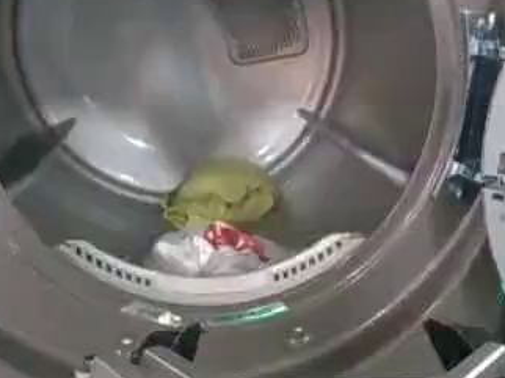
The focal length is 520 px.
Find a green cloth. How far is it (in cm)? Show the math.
Pixel: (226, 192)
Edges: (166, 198), (275, 189)
Apparent size = sqrt((275 - 166)**2 + (198 - 189)**2) = 109 px
Actual size ~ 2.7 cm
Distance = focal length * actual size / apparent size = 520 * 2.7 / 109 = 12.9 cm
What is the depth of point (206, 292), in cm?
6.7
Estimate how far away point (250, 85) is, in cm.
13.3
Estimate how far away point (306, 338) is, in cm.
6.6
